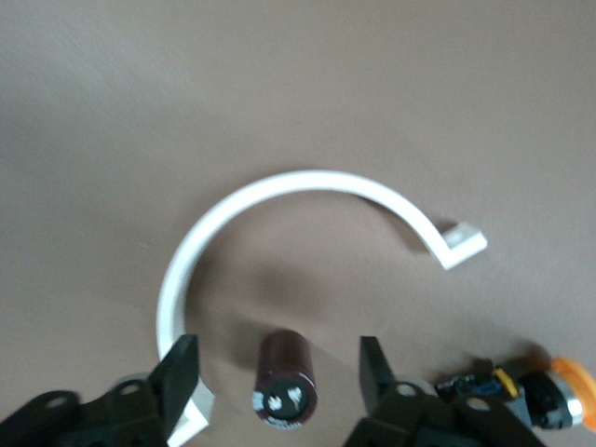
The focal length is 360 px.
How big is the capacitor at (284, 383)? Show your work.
Real size ≈ 5.2 cm
Edge pixels: (284, 330), (284, 428)
Size in the image = 428 - 330 = 98 px
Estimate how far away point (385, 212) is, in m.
0.200
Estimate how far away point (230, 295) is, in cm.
20.1
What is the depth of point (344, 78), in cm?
19.1
